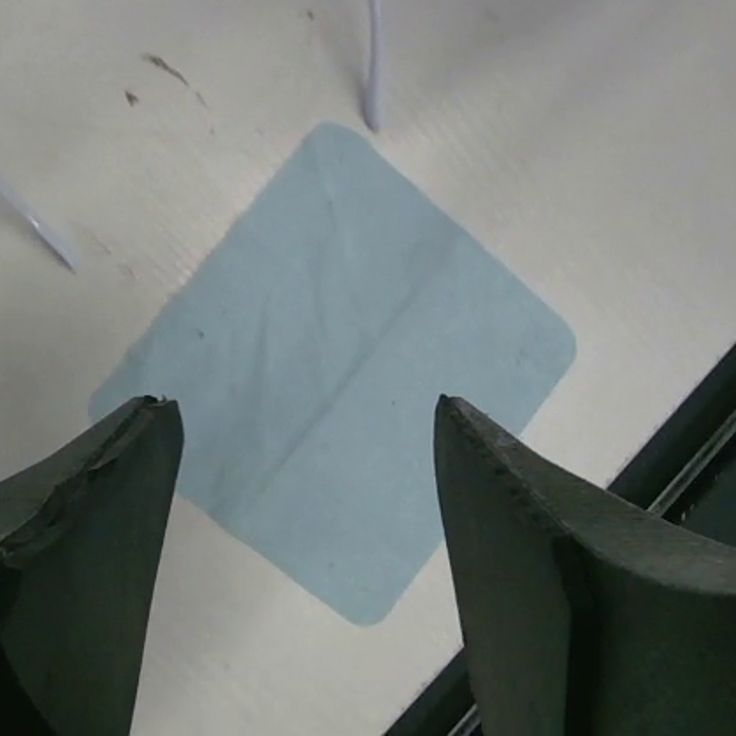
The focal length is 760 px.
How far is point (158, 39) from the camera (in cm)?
26.2
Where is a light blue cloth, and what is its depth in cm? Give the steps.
Position in the image: (346, 313)
Endpoints: (222, 525), (465, 234)
Size in the image = √((465 - 222)² + (525 - 234)²) = 379 px
True size ≈ 13.9 cm
Depth = focal length · true size / size in the image = 760 · 13.9 / 379 = 27.9 cm
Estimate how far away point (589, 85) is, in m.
0.299
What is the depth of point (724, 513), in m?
0.320
